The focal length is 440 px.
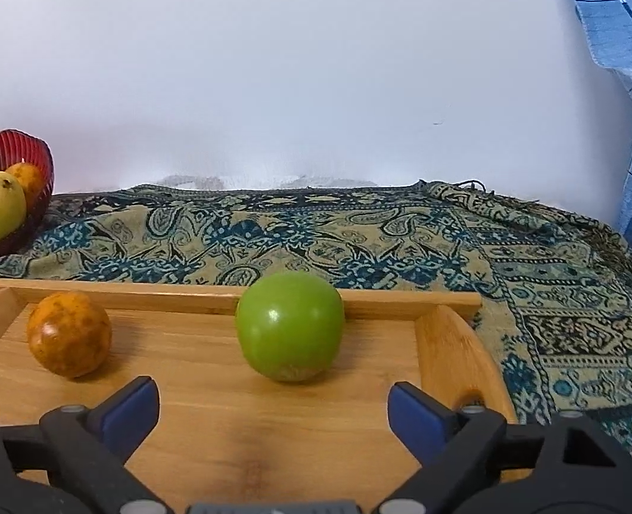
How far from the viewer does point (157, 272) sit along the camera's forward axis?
1.170 feet

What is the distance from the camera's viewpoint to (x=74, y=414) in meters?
0.09

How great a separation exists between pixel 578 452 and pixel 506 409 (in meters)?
0.11

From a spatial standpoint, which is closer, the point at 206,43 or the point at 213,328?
the point at 213,328

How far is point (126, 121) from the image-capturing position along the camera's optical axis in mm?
572

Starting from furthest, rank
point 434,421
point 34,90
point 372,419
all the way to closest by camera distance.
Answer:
point 34,90 → point 372,419 → point 434,421

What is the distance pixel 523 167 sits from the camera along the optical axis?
56.0cm

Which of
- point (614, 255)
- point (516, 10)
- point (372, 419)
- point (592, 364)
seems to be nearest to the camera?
point (372, 419)

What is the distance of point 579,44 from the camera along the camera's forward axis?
0.46m

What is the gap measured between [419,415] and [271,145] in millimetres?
509

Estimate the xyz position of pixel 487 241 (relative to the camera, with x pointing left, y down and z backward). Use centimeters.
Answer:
(-16.2, -1.6, -39.9)

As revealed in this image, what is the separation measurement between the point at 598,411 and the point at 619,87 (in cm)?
49.0

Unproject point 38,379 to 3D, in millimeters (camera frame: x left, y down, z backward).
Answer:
(177, 78, -237)

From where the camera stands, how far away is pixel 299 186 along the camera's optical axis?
586 millimetres

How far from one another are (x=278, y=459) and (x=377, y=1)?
0.50 meters

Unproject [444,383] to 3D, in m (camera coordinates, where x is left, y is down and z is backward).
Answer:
(-0.069, 0.066, -0.223)

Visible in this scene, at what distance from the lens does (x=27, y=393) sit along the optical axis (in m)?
0.23

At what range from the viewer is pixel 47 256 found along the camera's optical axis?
1.178 feet

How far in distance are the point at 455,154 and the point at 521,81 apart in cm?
13.8

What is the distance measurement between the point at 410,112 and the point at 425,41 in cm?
9.6

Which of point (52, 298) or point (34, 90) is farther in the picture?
point (34, 90)

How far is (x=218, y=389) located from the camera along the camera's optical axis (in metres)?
0.24

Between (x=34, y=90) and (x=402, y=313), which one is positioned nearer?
(x=402, y=313)
